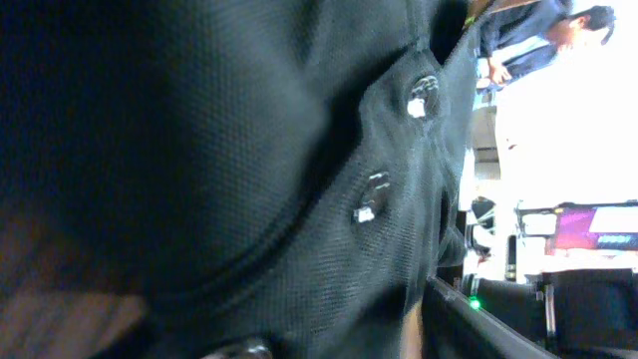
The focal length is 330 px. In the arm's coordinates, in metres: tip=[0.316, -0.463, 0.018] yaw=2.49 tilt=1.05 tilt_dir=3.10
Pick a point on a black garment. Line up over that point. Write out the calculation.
Black garment: at (206, 120)
Where the gripper would land: (317, 294)
Gap right in the image ≈ -0.047 m
Gap up in the image ≈ 0.041 m
Image right, in the arm's axes = (cos(yaw), sin(yaw)) = (cos(2.49), sin(2.49)) = (-0.795, 0.606)
Image up, in the arm's axes = (-sin(yaw), cos(yaw)) = (-0.606, -0.795)
Move = gap right × image right + gap up × image up = -0.047 × (-0.795, 0.606) + 0.041 × (-0.606, -0.795) = (0.013, -0.061) m
Target = tip + move = (0.316, -0.463) + (0.013, -0.061) = (0.329, -0.524) m
Length of the move = √(0.013² + (-0.061)²) = 0.062 m
Lined up before the move (within 0.02 m)? 0.062 ≥ 0.02, so no
